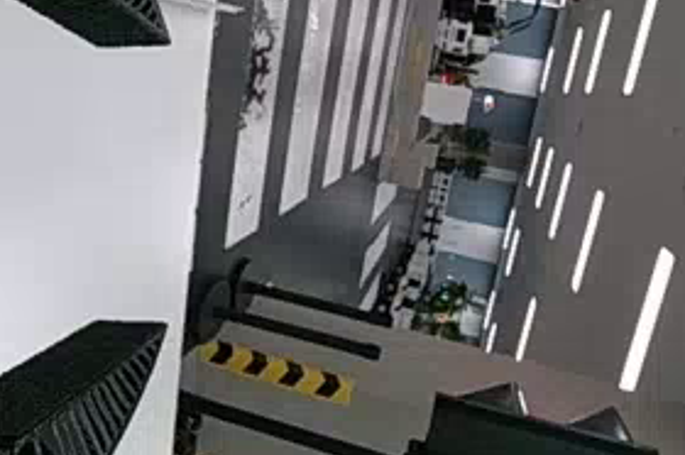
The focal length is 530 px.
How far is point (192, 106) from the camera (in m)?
0.70
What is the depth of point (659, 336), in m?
3.77
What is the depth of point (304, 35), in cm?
317.4
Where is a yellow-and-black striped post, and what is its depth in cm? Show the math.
Pixel: (326, 387)
Endpoints: (202, 348), (350, 393)
Span in the image = √((350 − 202)² + (393 − 348)²) = 155 px
Physical span ≈ 78.0 cm
Depth = focal length × physical span ÷ span in the image = 530 × 78.0 ÷ 155 = 266.7 cm
